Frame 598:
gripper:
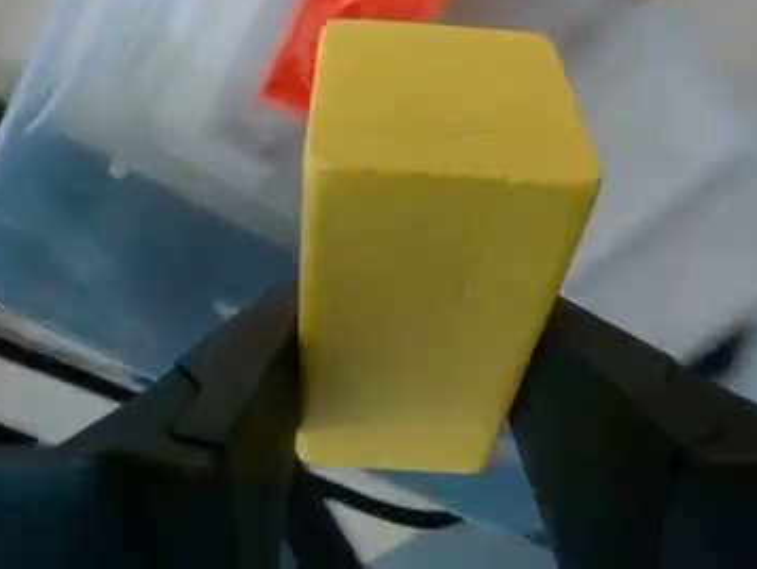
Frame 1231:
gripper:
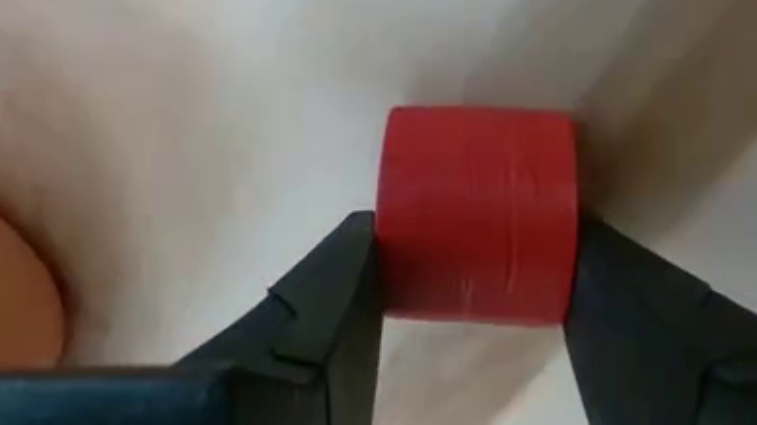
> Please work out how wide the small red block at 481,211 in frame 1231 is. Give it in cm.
2.8 cm wide.
